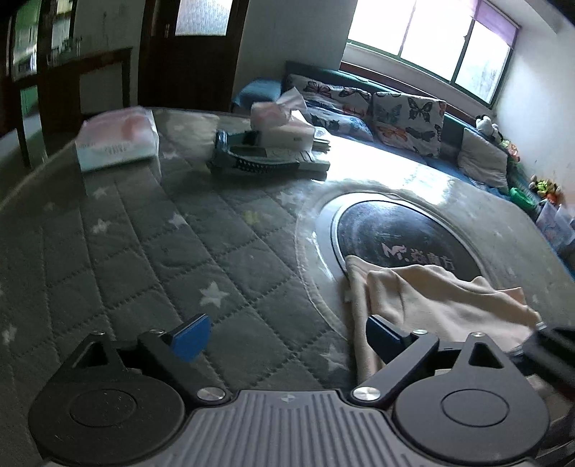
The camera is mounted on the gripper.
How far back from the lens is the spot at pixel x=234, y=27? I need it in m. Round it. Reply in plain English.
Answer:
The depth is 1.50 m.
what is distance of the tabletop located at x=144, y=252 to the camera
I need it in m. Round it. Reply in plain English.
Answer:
The tabletop located at x=144, y=252 sits about 0.22 m away.
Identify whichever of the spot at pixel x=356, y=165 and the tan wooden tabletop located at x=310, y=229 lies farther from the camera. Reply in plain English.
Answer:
The camera can't see the tan wooden tabletop from here.
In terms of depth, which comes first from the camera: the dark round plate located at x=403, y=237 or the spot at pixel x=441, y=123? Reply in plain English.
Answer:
The dark round plate located at x=403, y=237 is nearer the lens.
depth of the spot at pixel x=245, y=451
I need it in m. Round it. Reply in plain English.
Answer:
Around 0.04 m.
